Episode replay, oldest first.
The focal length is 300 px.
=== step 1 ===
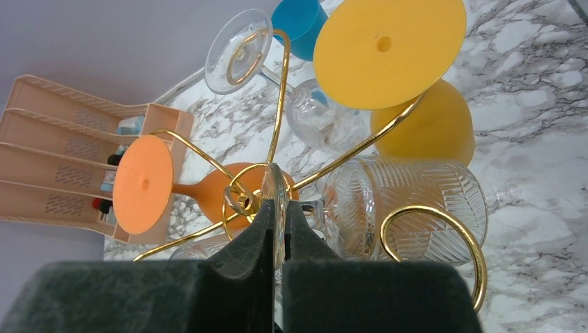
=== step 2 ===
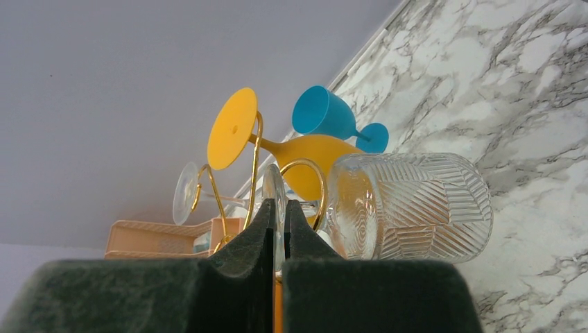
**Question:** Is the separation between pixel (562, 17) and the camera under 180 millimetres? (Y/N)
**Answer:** N

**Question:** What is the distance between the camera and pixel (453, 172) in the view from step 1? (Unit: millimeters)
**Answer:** Along the camera's viewing axis, pixel (453, 172) in the view from step 1 is 180 millimetres out.

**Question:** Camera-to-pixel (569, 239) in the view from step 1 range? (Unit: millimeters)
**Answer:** The camera is separated from pixel (569, 239) in the view from step 1 by 350 millimetres.

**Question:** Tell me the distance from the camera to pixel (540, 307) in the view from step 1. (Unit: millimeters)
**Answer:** The camera's distance to pixel (540, 307) in the view from step 1 comes out to 349 millimetres.

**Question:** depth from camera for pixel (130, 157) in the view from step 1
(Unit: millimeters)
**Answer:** Pixel (130, 157) in the view from step 1 appears at a camera distance of 242 millimetres.

